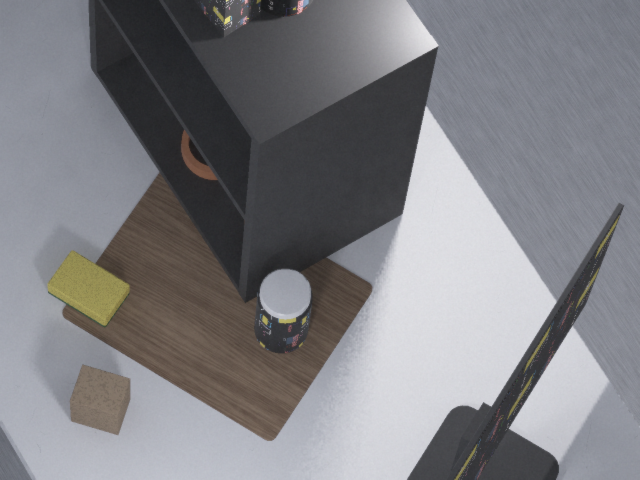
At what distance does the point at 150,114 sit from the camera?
13.515 ft

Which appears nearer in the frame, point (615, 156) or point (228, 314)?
point (228, 314)

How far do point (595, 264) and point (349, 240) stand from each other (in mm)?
480

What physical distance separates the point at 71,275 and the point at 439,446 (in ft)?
1.80

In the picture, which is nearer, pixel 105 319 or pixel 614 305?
pixel 105 319

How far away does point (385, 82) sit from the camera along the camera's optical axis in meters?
3.61

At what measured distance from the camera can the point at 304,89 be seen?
3577 mm

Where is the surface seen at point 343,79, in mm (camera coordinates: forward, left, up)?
(3585, -29, 195)

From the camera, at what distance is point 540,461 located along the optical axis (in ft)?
13.02

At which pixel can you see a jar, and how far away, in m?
(283, 311), 3.884 m

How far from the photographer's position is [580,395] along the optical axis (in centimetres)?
401.8

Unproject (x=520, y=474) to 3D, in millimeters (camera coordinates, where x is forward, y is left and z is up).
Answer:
(3960, -269, -315)

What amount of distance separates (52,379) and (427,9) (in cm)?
150.1

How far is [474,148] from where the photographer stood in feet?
16.89

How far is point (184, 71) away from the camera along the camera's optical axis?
12.671 ft

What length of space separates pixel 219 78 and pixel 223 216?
518 millimetres

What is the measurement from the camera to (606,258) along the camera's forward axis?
5.08 meters
